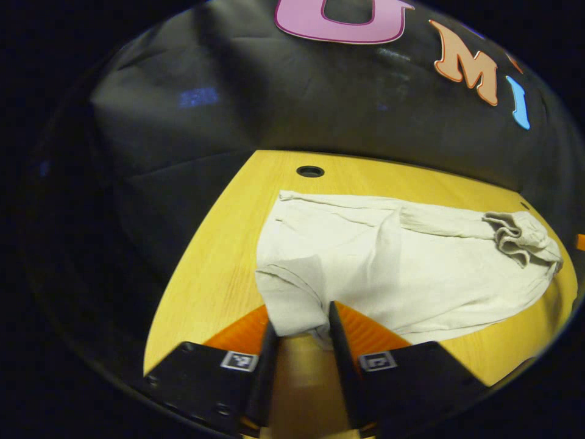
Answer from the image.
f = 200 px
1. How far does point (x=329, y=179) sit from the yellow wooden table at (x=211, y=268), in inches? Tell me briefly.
approx 10.8 inches
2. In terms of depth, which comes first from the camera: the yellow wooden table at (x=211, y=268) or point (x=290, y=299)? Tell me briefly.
Point (x=290, y=299) is the nearer one.
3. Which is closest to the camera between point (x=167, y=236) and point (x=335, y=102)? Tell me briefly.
Looks like point (x=335, y=102).
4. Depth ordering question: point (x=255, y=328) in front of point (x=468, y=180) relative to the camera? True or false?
true
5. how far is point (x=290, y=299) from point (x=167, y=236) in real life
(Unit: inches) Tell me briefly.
My estimate is 24.6 inches.
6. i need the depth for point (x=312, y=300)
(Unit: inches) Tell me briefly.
I'd estimate 5.0 inches.
